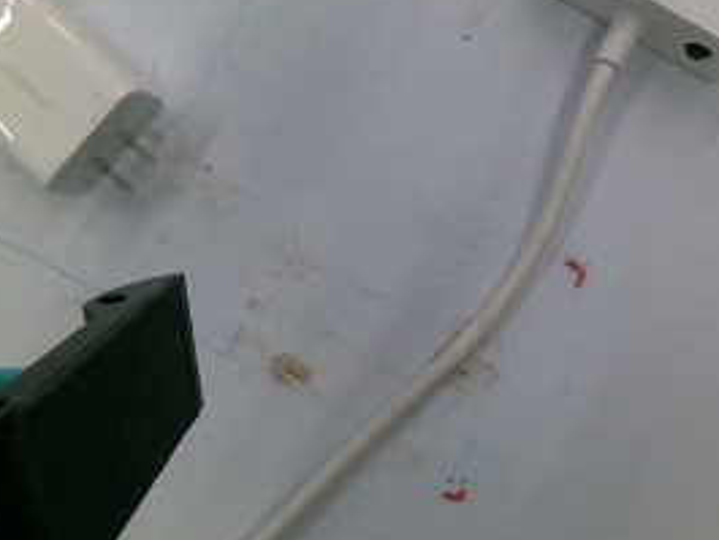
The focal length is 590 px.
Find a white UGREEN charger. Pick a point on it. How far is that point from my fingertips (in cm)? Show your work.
Where the fingertips would meet: at (473, 326), depth: about 11.4 cm
White UGREEN charger: at (52, 96), depth: about 19.9 cm
Ahead = object depth - fingertip depth = 19.9 - 11.4 = 8.5 cm
Right of the fingertips: about -13.6 cm
Down from the fingertips: about -7.3 cm
Total distance = sqrt(ahead^2 + right^2 + down^2) = sqrt(8.5^2 + (-13.6)^2 + (-7.3)^2) = 17.6 cm
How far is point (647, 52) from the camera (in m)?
0.21
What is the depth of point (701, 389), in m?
0.22
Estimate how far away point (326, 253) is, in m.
0.22
